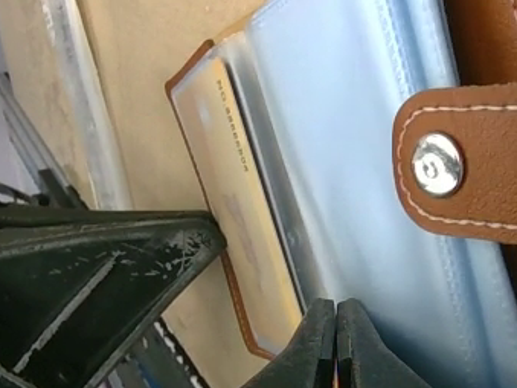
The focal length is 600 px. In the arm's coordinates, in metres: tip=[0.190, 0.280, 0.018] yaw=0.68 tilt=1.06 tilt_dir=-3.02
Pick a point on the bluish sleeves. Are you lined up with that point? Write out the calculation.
Bluish sleeves: pixel (346, 103)
Going straight down, the gripper lands at: (366, 300)
Error right in the image: about 0.014 m (measured in the arm's xy plane; from this camera angle, the point appears left of the landing spot)
Error up in the image: about 0.053 m
Image right, in the arm's axes = (cos(yaw), sin(yaw)) = (cos(0.68), sin(0.68)) = (0.778, 0.629)
Image up, in the arm's axes = (-sin(yaw), cos(yaw)) = (-0.629, 0.778)
Move = error right * image right + error up * image up = 0.014 * (0.778, 0.629) + 0.053 * (-0.629, 0.778) = (-0.022, 0.050) m
New position = tip + move = (0.190, 0.280) + (-0.022, 0.050) = (0.168, 0.330) m
Distance to move = sqrt((-0.022)^2 + 0.050^2) = 0.055 m
Lined up (within 0.02 m)? 0.055 >= 0.02, so no
